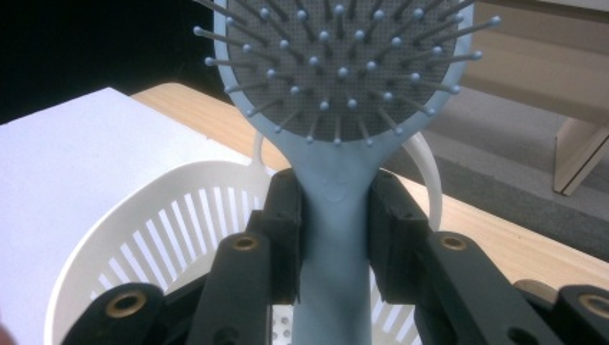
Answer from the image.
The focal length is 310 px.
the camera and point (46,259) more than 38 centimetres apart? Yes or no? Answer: no
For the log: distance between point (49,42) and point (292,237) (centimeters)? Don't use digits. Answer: one hundred seventeen centimetres
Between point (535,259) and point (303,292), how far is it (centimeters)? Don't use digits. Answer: twenty-nine centimetres
